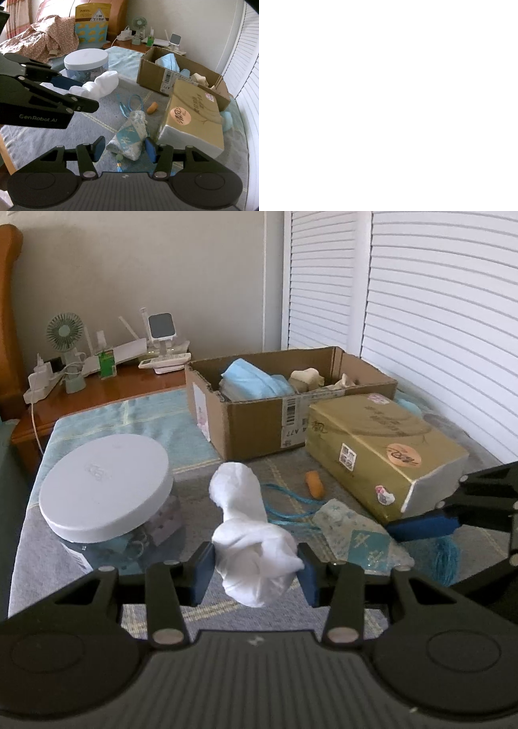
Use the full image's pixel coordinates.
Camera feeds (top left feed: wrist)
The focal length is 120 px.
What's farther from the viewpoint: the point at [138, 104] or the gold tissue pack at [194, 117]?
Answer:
the point at [138, 104]
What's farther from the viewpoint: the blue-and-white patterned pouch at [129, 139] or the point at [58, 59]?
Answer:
the point at [58, 59]
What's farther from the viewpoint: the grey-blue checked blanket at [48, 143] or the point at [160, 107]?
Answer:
the point at [160, 107]
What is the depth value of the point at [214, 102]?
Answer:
17.7 cm
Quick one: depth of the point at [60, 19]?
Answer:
59.8 cm
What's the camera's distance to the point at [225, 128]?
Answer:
18.5 cm
